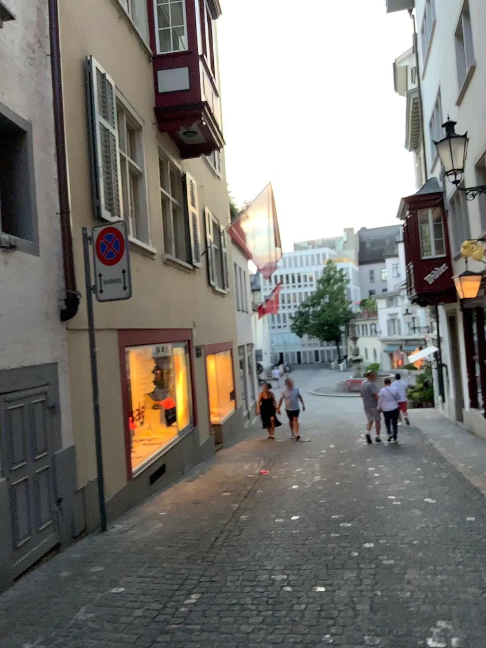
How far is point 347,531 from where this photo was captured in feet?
16.1

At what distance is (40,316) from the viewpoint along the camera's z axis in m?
4.66

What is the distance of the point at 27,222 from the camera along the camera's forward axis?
445 cm

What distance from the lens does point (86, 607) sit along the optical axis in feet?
11.8

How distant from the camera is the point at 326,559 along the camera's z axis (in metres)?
4.25

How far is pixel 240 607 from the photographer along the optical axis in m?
3.48

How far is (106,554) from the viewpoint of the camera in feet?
15.5

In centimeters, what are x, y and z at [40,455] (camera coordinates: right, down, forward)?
(-173, 119, 468)

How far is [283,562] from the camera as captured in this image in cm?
427

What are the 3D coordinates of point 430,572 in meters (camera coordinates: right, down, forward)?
(1.36, 1.84, 3.91)

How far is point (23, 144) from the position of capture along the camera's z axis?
4.39 meters

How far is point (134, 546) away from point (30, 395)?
1674mm

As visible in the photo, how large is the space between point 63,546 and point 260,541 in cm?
182

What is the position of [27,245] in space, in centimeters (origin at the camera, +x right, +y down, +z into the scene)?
(-176, -59, 446)
